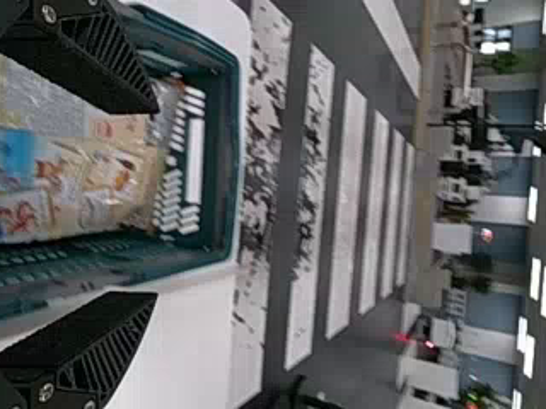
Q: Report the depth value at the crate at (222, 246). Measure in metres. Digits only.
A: 0.37
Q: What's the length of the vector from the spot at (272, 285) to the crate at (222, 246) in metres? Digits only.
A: 1.98
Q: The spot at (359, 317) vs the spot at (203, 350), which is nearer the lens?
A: spot at (203, 350)
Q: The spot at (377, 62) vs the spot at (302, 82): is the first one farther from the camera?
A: Yes
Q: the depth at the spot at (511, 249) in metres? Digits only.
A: 12.26
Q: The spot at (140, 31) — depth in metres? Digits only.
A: 0.28
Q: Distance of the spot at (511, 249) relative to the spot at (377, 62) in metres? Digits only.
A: 11.30
